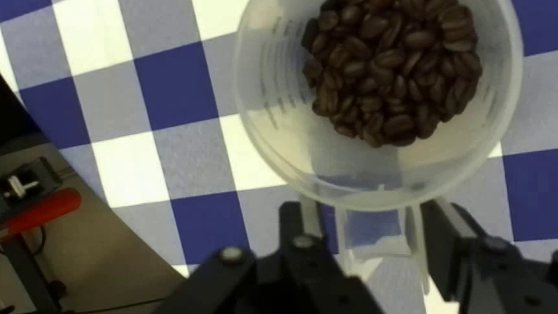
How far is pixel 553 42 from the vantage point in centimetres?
19.4

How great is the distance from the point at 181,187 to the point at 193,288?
16.5 cm

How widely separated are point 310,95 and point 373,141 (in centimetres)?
3.4

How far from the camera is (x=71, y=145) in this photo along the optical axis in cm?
28.6

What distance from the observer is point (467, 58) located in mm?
181

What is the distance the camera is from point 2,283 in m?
1.26

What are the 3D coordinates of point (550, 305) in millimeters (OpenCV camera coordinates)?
(55, 30, 95)

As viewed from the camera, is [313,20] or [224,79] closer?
[313,20]

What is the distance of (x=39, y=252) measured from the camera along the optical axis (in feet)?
4.08

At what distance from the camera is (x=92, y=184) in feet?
0.94

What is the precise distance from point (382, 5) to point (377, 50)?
0.055 ft

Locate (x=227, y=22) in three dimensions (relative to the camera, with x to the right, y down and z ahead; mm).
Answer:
(-26, -67, 238)

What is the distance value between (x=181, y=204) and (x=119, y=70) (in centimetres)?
8.2

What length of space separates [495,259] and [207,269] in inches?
2.83

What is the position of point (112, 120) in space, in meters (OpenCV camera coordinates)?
(-0.096, -0.021, 0.273)

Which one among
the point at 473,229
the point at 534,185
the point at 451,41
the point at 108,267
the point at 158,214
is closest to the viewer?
the point at 473,229

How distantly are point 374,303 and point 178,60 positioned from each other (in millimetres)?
189

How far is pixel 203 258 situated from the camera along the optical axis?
0.902 feet

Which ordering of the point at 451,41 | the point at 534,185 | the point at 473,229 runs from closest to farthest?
the point at 473,229 < the point at 451,41 < the point at 534,185

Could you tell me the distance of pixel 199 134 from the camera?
256 millimetres

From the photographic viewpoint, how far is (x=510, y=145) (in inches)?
8.16

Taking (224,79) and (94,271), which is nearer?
(224,79)

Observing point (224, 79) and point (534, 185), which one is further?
point (224, 79)
